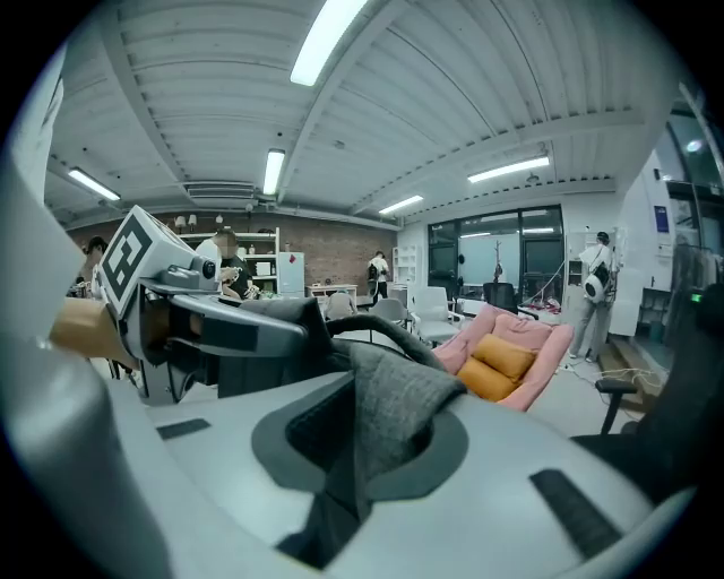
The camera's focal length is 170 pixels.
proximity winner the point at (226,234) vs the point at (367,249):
The point at (226,234)
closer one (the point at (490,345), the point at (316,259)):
The point at (490,345)
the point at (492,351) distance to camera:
2.7 ft
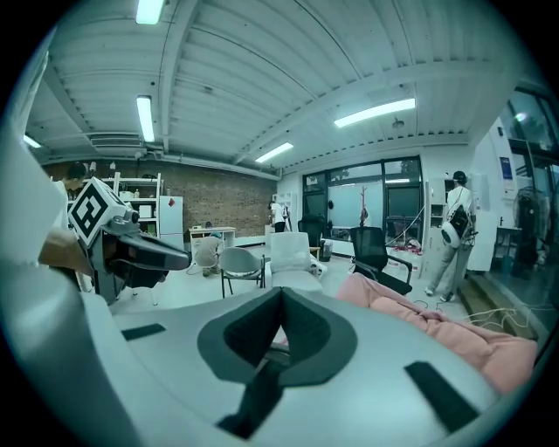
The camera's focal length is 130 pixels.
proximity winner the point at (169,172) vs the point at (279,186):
The point at (169,172)
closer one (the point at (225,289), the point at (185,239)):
The point at (225,289)
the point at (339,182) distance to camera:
12.5 ft
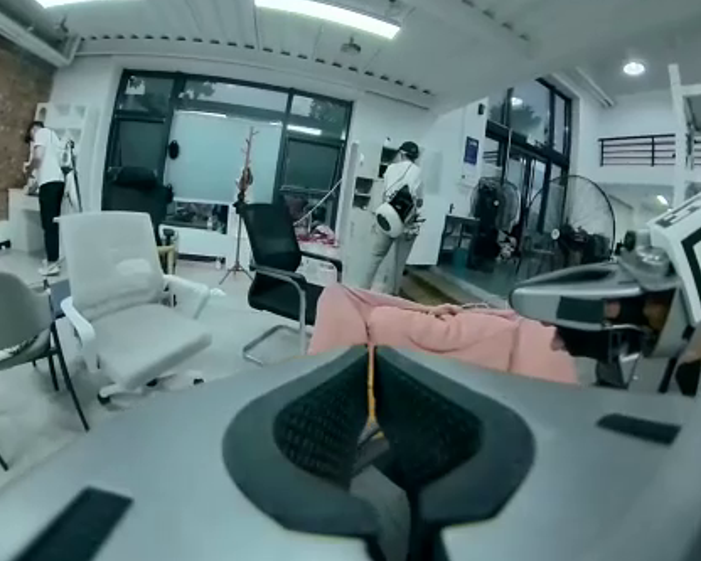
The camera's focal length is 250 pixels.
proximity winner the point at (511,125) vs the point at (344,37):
The point at (344,37)
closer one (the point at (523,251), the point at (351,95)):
The point at (351,95)
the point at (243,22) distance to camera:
6.0 ft
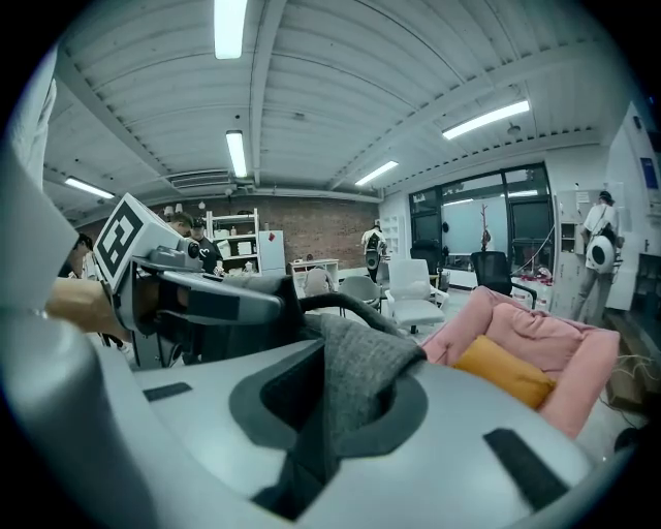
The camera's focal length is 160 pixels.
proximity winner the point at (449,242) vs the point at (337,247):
The point at (449,242)
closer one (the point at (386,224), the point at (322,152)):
The point at (322,152)
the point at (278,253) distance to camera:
11.0 ft
